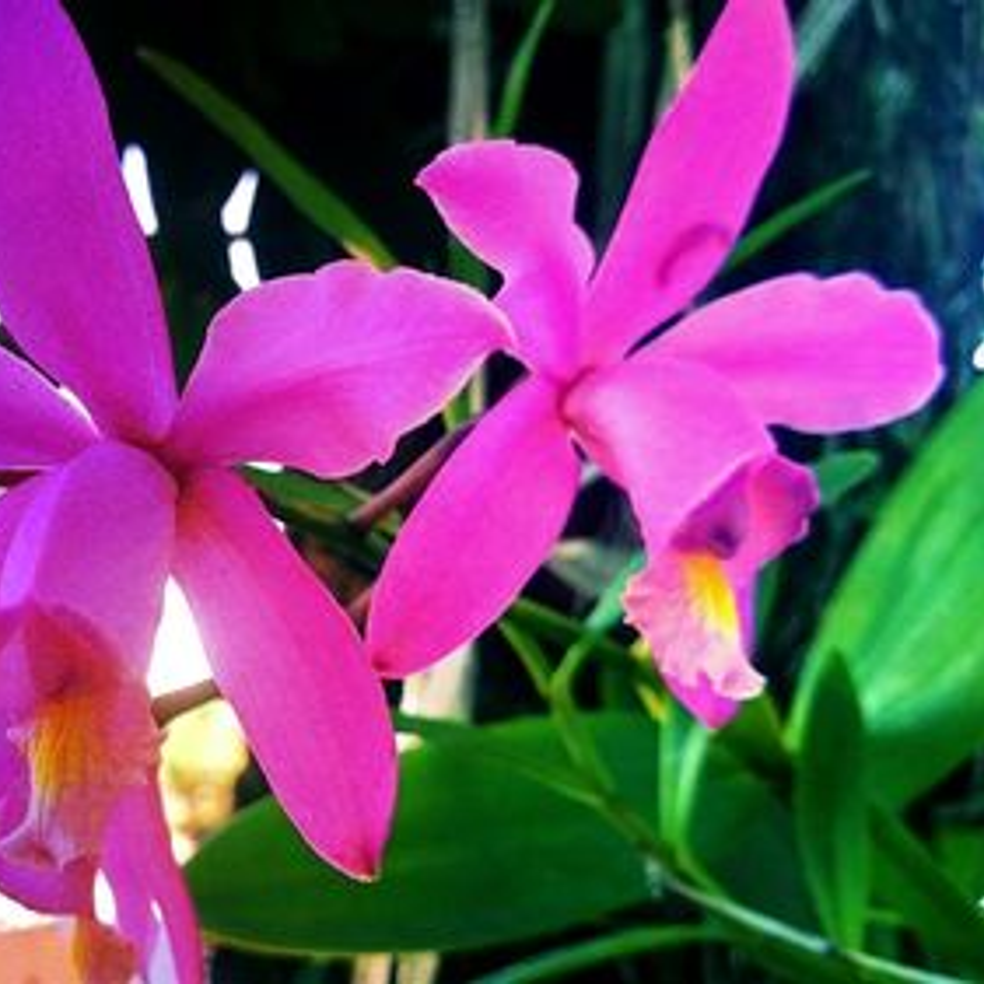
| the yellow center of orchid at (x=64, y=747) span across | 1 centimetre |
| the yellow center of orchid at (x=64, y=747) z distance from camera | 39 centimetres |
